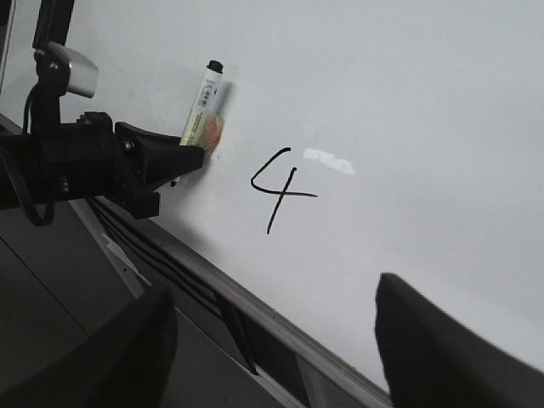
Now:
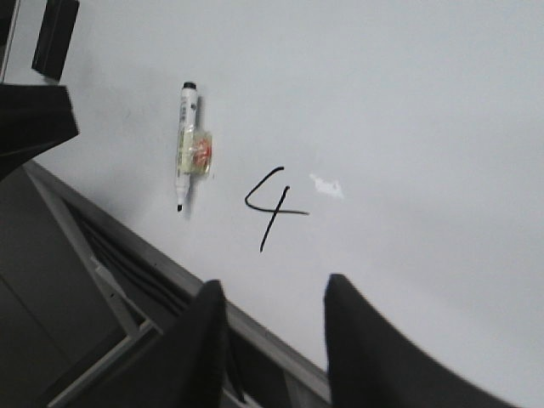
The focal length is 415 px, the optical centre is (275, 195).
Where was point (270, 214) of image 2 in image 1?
[277, 196]
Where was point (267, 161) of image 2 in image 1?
[273, 141]
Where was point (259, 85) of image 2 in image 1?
[264, 61]
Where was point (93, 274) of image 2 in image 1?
[105, 249]
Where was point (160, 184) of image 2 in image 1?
hidden
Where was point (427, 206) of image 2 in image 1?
[440, 188]
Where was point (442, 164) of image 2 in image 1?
[455, 144]
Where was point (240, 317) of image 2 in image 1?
[248, 298]
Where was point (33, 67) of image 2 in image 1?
[34, 47]
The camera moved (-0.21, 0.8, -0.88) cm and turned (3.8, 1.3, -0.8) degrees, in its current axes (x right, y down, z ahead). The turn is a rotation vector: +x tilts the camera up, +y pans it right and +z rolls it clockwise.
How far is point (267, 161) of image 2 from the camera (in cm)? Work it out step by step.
Match in image 1: (273, 141)
Lens distortion: small
With the camera's turn undone = (273, 141) rotated by (-3.8, -1.3, 0.8) degrees = (264, 169)
Parallax in y = 169 − 161 = 8 px, too small to triangulate
Estimated depth ≈ 39.0 cm
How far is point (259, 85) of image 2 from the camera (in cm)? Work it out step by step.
Match in image 1: (264, 61)
Lens distortion: small
With the camera's turn undone = (264, 61) rotated by (-3.8, -1.3, 0.8) degrees = (257, 91)
Parallax in y = 91 − 85 = 6 px, too small to triangulate
Estimated depth ≈ 40.2 cm
